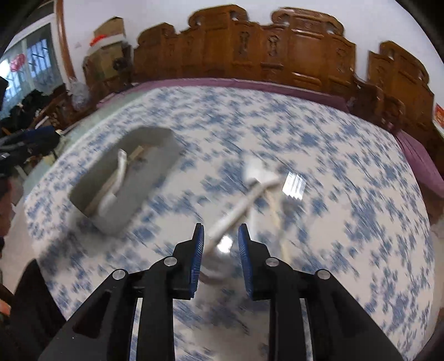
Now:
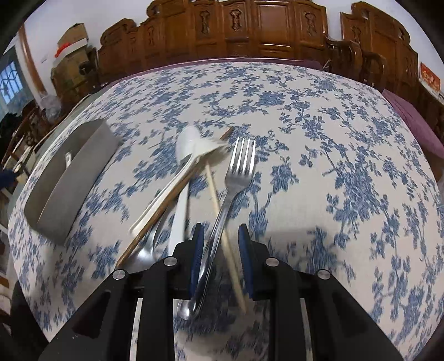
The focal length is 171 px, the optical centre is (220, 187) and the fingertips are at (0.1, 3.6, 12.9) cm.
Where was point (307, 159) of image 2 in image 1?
[334, 195]
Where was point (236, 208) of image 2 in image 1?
[290, 226]
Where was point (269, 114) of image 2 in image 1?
[308, 154]
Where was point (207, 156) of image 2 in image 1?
[270, 185]
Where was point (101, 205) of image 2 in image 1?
[170, 208]
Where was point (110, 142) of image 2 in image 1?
[174, 152]
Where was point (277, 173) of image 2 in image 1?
[315, 203]
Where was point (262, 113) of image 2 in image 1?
[303, 153]
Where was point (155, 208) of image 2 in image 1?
[231, 219]
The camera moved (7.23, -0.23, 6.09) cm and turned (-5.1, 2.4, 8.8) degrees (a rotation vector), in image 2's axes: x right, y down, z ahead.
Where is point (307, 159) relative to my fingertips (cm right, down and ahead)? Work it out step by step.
Match in image 1: (334, 195)
Lens distortion: too large to triangulate
Estimated depth ≈ 17.7 cm
Right of the camera ≈ 10.0 cm
Down from the camera ≈ -3.2 cm
Offset = (right, down, depth) - fingertips = (10.0, -3.2, 17.7) - (0.1, 3.6, 12.9) = (9.9, -6.8, 4.8) cm
Would the fingertips close on that exact spot? no
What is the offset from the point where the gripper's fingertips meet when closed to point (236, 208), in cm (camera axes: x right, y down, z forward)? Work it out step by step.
Match in image 1: (290, 226)
Lens distortion: too large to triangulate
Estimated depth ≈ 15.5 cm
Right of the camera = (x - centre x) · depth / focal length = (236 - 220) · 15.5 / 171 = 1.5 cm
Down from the camera = (y - centre y) · depth / focal length = (208 - 187) · 15.5 / 171 = 1.9 cm
Offset = (right, down, depth) - fingertips = (1.5, 1.9, 15.5) - (0.1, 3.6, 12.9) = (1.4, -1.7, 2.6) cm
Would the fingertips close on that exact spot? no
